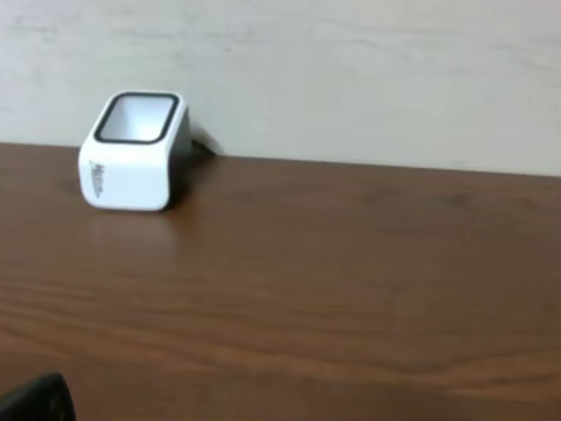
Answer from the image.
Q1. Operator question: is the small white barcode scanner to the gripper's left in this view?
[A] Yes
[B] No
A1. A

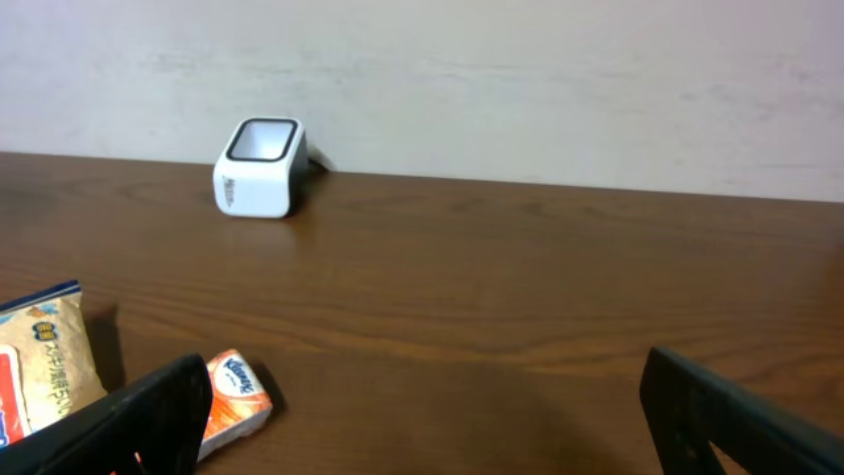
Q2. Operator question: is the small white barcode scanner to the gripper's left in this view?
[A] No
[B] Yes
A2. B

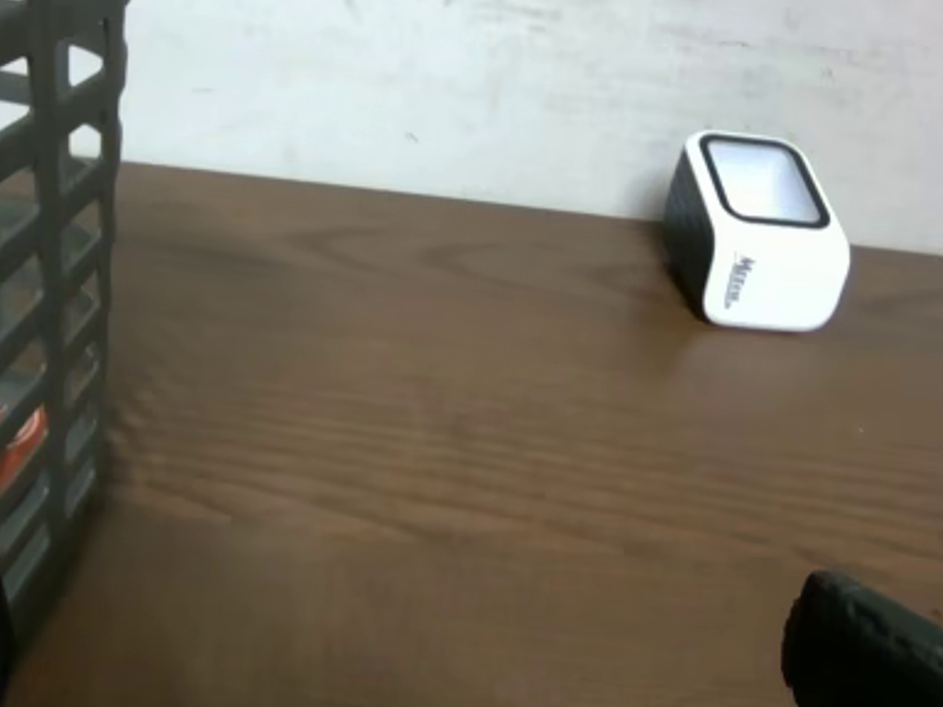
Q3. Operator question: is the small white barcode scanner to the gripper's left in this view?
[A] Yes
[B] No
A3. B

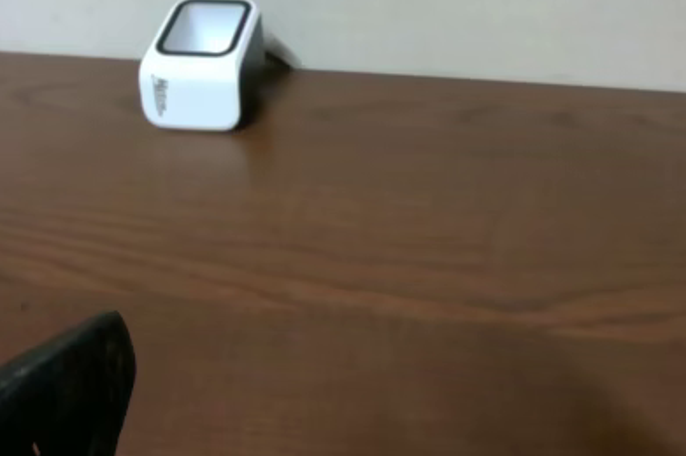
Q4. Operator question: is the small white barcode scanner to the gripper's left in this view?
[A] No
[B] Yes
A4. B

